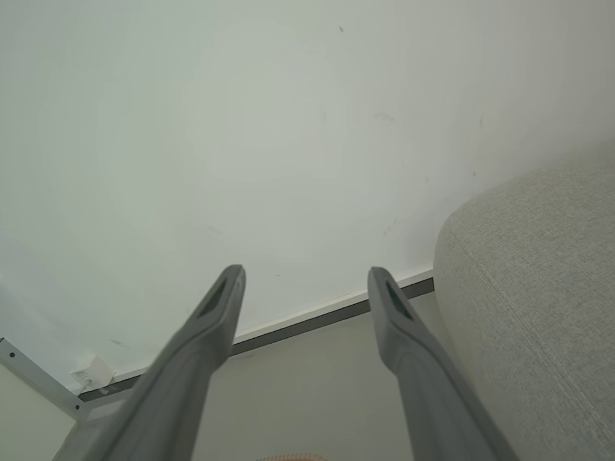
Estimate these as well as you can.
Q1. The spot at pixel (x=305, y=272) — depth? A rough figure will do. Write numbers in words.
A1. seven hundred fifty-five millimetres

Q2. Tell me how far into the scene the spot at pixel (x=52, y=301) sits, measured from the camera. A rough figure will do. Write numbers in words.
A2. eight hundred twenty-four millimetres

Q3. Report the depth value at the spot at pixel (x=581, y=110). A rough figure will do. Write numbers in words.
A3. five hundred seventy-two millimetres

